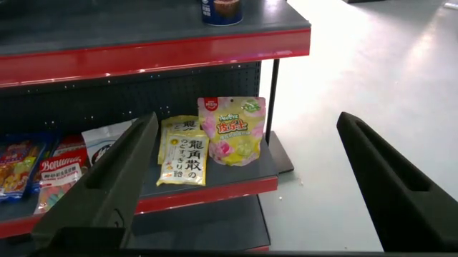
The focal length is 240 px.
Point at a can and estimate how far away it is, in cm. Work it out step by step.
Location: (223, 13)
Edges: (202, 12), (242, 12)
Span in pixels = 242 - 202 = 40 px
Real span ≈ 5.9 cm
Distance from the camera = focal length · real span / span in pixels = 240 · 5.9 / 40 = 35.4 cm
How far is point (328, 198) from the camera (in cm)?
115.5
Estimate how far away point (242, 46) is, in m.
0.346
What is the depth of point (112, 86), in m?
0.694
